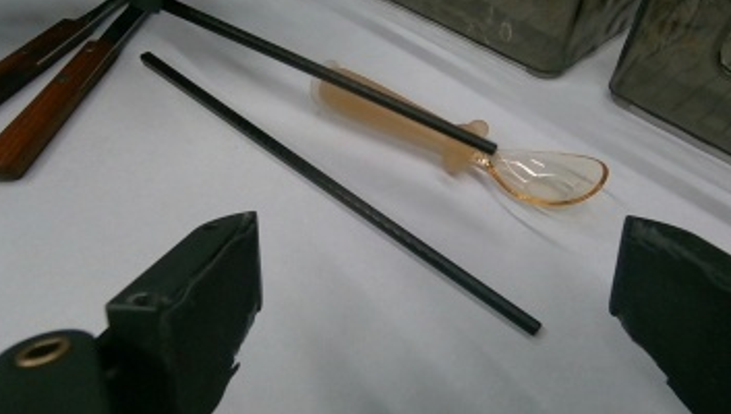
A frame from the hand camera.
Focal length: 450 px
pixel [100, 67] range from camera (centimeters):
24.2
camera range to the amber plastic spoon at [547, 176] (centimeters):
17.3
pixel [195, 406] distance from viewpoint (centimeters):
6.8
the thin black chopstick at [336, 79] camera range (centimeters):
18.5
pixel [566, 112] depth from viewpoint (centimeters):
19.5
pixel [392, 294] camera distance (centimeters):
14.7
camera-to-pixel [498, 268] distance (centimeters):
14.9
